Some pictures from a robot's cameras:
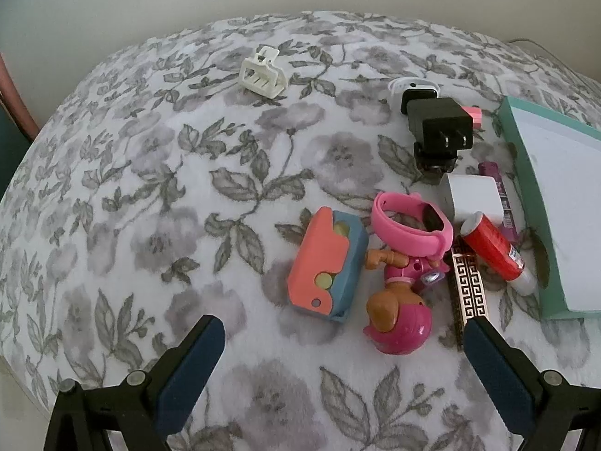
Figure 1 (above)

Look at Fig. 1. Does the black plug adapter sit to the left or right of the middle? Right.
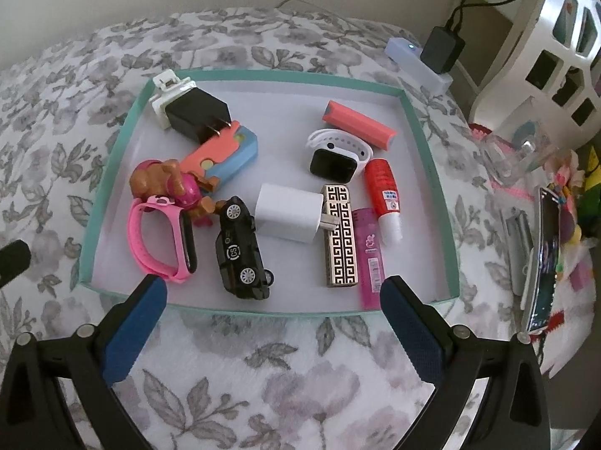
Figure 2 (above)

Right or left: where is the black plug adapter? Left.
